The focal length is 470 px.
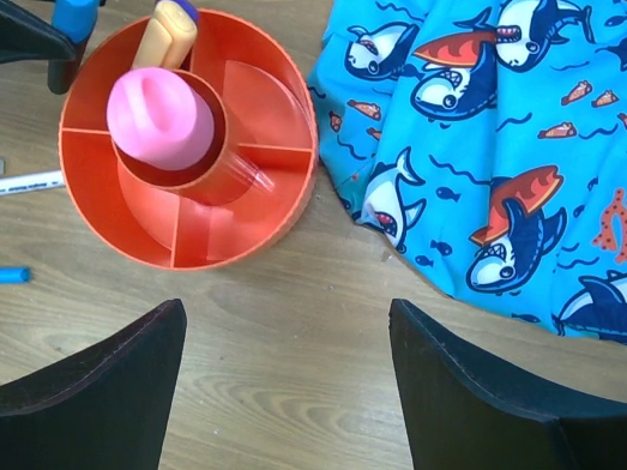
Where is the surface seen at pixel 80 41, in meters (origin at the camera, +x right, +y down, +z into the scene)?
(-0.107, -0.089, 0.214)

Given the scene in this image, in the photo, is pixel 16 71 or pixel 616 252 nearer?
pixel 616 252

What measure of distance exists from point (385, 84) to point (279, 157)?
111 millimetres

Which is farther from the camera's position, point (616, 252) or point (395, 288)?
point (395, 288)

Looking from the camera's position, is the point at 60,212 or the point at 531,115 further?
the point at 60,212

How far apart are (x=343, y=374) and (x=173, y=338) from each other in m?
0.233

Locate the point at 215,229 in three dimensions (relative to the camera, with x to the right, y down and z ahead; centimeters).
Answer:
(-7.0, -0.4, 33.3)

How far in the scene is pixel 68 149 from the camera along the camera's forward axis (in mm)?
280

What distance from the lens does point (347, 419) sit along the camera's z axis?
13.53 inches

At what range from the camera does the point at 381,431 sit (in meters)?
0.341

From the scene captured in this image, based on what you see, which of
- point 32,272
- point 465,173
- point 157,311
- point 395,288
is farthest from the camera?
point 32,272

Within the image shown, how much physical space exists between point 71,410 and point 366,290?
0.284 meters

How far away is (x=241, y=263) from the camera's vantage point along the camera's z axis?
355 millimetres

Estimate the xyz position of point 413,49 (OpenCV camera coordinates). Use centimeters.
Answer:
(6.7, -12.5, 32.2)

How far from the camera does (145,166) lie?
24.0 cm

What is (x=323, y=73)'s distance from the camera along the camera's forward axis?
0.327 metres

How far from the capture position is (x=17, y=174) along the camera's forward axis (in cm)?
37.4

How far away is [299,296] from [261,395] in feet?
0.260

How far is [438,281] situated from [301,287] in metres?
0.098

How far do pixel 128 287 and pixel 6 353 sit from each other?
0.384 ft

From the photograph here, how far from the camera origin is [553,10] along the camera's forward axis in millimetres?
314

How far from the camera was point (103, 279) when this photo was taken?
36.4cm

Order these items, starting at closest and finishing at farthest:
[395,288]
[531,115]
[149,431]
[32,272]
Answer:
[149,431] → [531,115] → [395,288] → [32,272]
